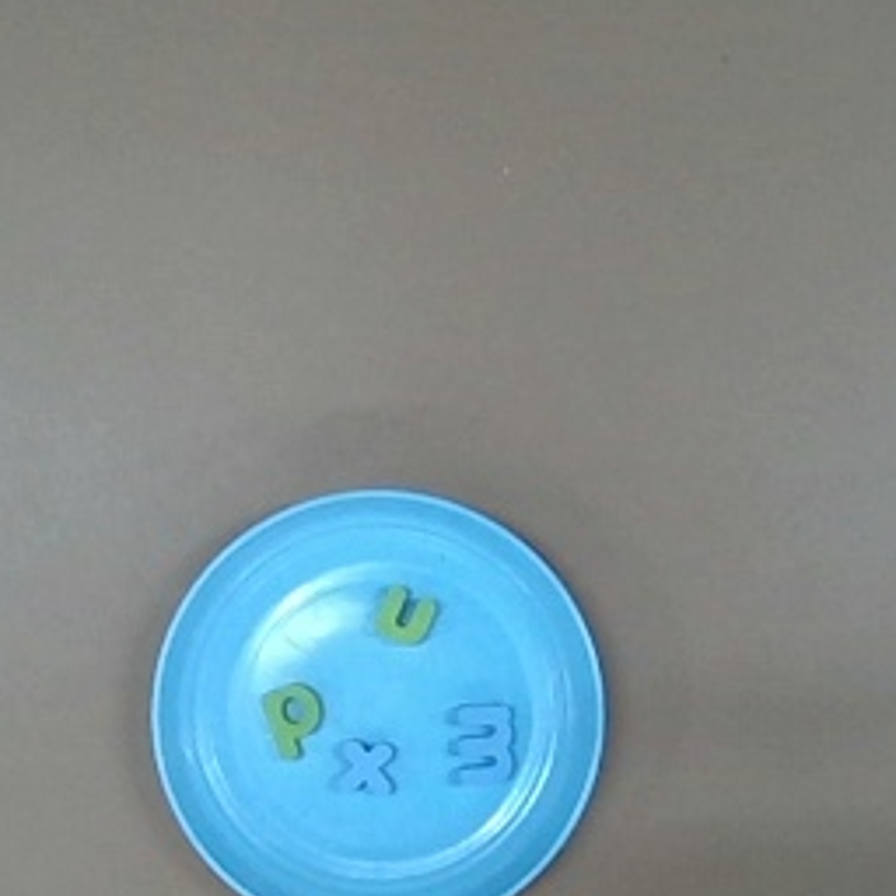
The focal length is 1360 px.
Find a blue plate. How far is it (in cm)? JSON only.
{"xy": [379, 715], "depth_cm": 62.0}
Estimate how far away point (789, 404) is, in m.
0.620
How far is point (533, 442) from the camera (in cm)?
62.1
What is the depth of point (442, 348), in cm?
61.9
